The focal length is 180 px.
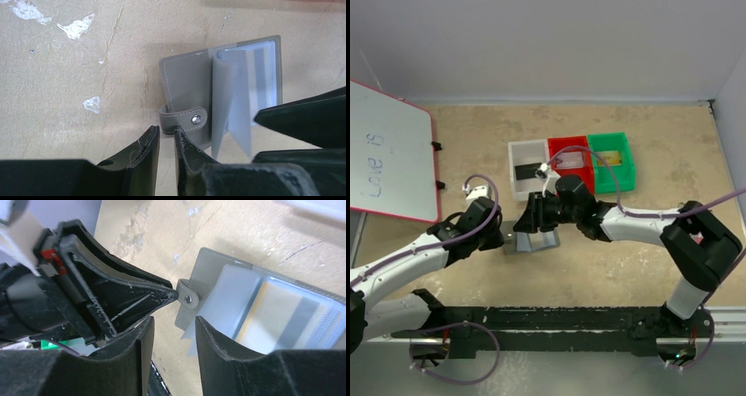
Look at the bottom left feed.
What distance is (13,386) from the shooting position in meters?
0.030

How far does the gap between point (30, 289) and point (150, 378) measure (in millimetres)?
259

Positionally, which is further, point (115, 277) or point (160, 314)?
point (160, 314)

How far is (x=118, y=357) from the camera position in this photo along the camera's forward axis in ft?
0.204

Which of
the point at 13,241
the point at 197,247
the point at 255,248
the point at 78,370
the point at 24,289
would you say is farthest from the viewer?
the point at 197,247

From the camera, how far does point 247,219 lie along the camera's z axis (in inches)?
7.42

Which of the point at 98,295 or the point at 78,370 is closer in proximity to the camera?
the point at 78,370

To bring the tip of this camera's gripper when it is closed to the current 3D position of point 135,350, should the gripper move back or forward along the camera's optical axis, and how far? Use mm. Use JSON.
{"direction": "back", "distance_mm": 69}

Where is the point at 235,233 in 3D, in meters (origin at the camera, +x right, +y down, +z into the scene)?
(0.067, -0.076, 0.199)

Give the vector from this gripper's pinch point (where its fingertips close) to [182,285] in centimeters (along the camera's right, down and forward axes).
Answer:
(0.9, -3.3, 5.1)

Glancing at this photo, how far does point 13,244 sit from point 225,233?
19.2 centimetres

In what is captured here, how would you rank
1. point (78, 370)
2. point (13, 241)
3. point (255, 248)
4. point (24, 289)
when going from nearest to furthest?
point (78, 370)
point (13, 241)
point (24, 289)
point (255, 248)

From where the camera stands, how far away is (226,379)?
0.056 metres

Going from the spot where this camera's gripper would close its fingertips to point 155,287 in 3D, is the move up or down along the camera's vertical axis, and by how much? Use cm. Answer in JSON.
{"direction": "up", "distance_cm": 3.0}

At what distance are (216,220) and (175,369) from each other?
225 mm

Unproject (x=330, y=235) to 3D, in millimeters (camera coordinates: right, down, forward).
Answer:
(124, -52, 141)

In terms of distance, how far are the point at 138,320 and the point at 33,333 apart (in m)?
0.092

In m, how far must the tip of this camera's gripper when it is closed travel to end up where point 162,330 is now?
0.159

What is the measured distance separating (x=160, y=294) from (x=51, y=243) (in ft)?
0.335

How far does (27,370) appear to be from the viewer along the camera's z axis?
0.103 feet

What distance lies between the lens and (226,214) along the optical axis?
206 mm

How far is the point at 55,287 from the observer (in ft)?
0.418

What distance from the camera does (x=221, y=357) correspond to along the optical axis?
6.4 cm

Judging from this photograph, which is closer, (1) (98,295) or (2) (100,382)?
(2) (100,382)

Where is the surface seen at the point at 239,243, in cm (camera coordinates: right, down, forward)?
(7.1, -6.4, 19.6)

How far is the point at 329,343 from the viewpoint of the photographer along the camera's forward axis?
138 mm
